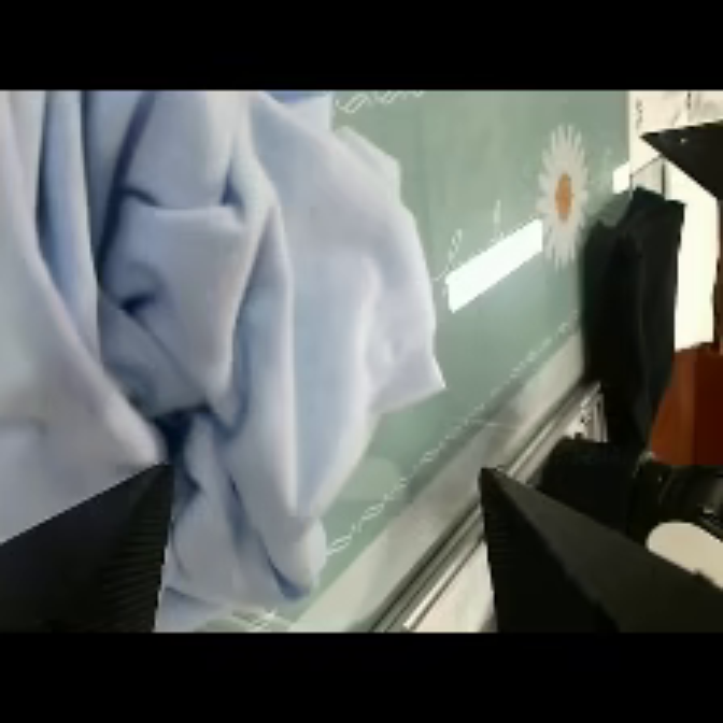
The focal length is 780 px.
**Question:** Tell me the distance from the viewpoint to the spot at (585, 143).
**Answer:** 69.1 cm

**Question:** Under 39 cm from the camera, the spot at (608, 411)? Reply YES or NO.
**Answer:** NO

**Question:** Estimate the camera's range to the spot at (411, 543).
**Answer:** 49.1 cm

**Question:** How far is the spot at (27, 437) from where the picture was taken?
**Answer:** 26.3 cm

